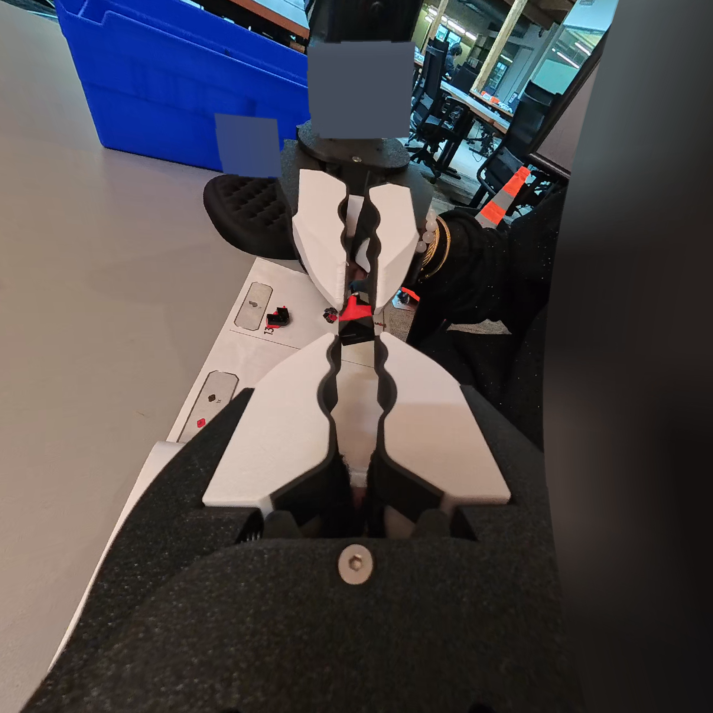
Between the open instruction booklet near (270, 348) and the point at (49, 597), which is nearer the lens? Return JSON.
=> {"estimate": "point at (49, 597)"}
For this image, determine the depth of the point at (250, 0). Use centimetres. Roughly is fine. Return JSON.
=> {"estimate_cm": 115}
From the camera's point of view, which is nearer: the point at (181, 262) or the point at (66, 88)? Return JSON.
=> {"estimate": "point at (181, 262)"}
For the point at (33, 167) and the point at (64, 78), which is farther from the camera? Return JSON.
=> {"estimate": "point at (64, 78)"}
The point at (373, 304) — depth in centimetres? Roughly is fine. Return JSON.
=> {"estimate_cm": 14}
